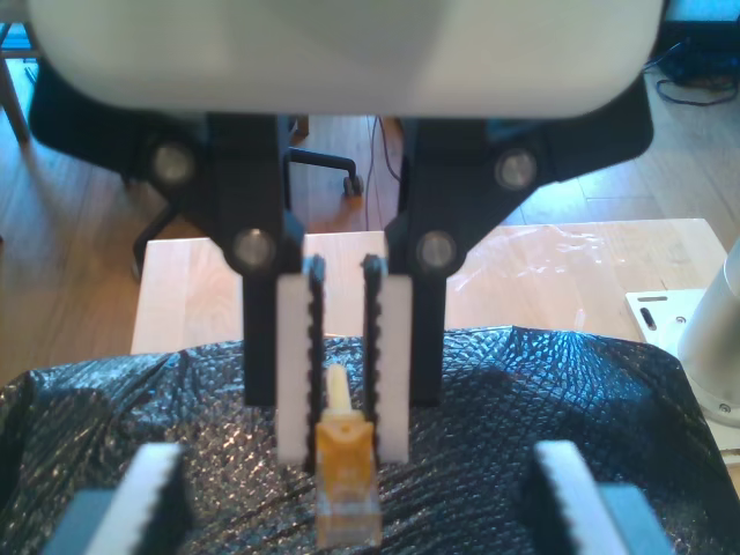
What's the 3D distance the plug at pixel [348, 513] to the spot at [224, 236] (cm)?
5.4 cm
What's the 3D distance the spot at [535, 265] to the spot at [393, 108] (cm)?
68.7 cm
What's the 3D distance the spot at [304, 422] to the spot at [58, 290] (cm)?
182.5 cm
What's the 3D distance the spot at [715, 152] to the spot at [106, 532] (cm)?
256.7 cm
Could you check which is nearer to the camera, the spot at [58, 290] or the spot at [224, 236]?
the spot at [224, 236]
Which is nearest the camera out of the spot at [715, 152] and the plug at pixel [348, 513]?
the plug at pixel [348, 513]
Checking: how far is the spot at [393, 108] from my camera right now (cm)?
9.7 cm
